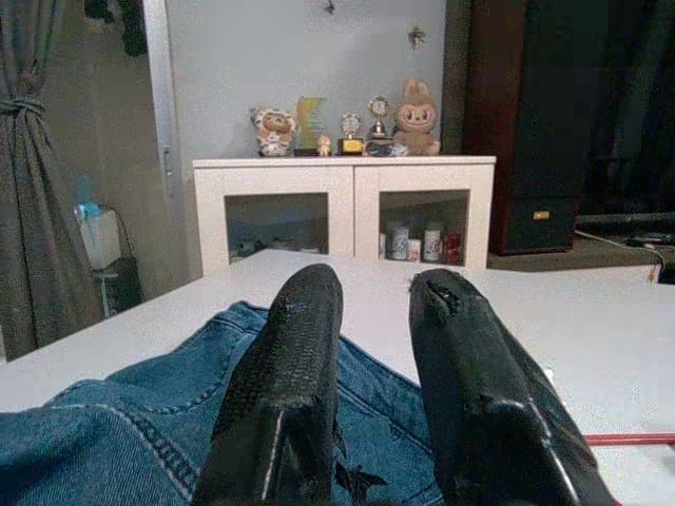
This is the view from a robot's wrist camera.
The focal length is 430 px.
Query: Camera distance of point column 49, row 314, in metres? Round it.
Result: Depth: 1.16 metres.
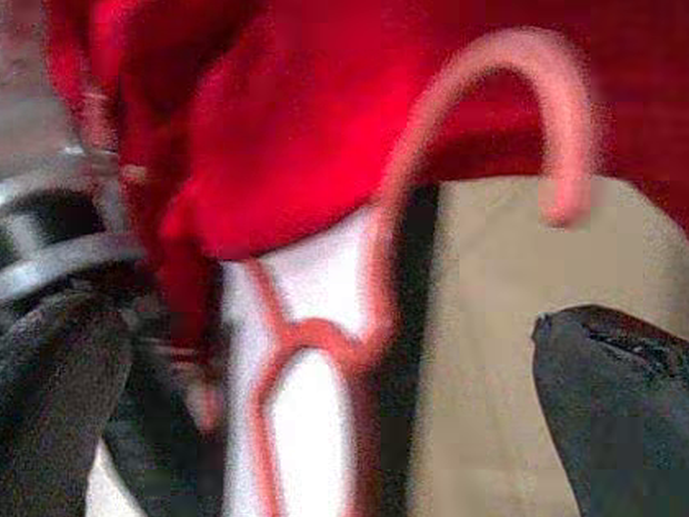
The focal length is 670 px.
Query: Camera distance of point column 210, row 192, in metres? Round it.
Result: Depth: 0.28 metres.
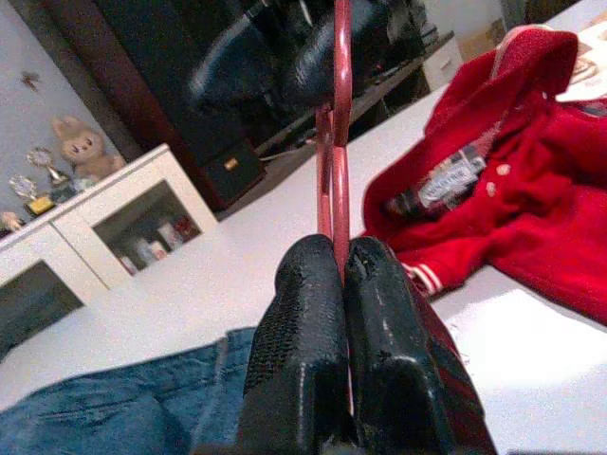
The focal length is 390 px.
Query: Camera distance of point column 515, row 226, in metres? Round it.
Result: Depth: 0.29 metres.
